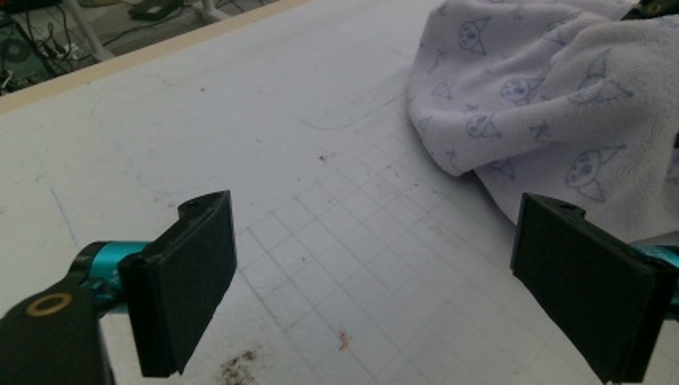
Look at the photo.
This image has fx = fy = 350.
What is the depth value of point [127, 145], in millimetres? 288 millimetres
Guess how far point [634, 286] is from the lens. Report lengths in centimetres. 6.2 centimetres
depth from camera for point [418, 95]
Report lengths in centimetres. 29.6 centimetres
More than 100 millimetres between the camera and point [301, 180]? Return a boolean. true
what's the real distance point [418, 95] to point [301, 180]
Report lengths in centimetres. 12.7 centimetres
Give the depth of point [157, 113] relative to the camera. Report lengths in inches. 12.4 inches
